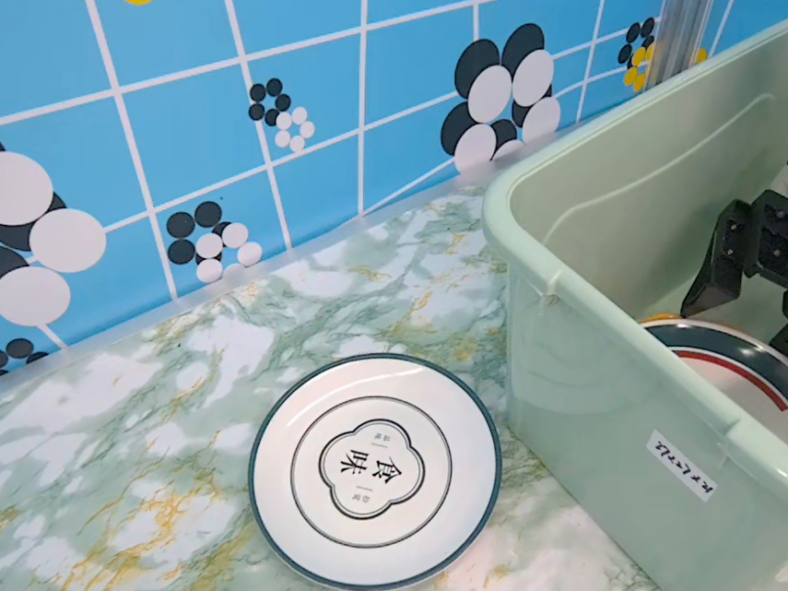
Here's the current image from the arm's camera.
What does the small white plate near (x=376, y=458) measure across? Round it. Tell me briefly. Around 18 centimeters across.
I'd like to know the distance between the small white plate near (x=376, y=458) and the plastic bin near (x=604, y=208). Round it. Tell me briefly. 23 centimeters
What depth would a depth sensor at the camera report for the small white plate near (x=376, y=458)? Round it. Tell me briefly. 46 centimeters, roughly.
